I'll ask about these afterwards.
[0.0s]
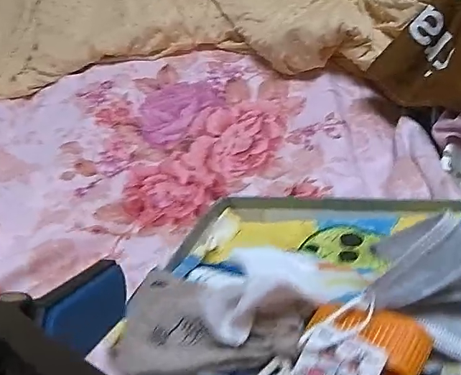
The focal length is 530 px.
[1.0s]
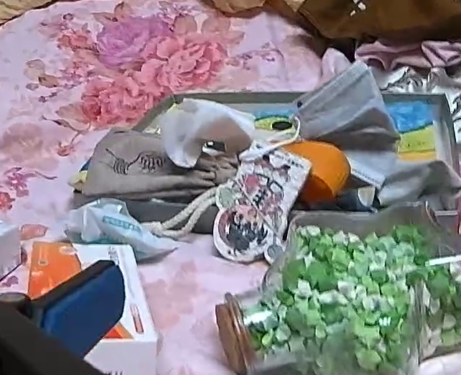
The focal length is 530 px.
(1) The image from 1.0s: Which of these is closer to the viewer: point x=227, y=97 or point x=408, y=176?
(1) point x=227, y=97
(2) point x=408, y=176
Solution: 2
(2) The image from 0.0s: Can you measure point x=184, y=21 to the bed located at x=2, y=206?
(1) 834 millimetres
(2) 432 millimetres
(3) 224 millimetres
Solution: 2
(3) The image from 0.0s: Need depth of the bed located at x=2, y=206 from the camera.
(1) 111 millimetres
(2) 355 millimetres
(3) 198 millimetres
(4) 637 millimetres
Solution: 4
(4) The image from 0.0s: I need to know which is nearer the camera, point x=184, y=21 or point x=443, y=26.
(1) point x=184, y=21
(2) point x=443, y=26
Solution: 2
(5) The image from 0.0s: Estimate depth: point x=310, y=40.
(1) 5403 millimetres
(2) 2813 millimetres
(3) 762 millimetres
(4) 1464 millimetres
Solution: 3
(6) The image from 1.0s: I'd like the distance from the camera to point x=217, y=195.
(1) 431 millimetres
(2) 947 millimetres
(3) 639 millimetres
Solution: 1
